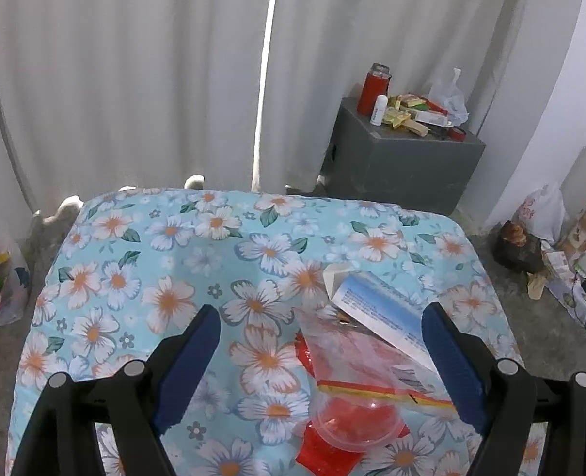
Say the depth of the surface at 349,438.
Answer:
Roughly 20.8 centimeters
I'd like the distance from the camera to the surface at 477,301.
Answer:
Roughly 34.9 centimeters
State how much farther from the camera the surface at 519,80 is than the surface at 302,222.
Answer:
Roughly 42.5 centimeters
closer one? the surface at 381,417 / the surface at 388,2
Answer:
The surface at 381,417
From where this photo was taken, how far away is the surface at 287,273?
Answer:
Roughly 34.5 centimeters
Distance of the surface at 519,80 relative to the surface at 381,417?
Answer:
Roughly 132.1 centimeters
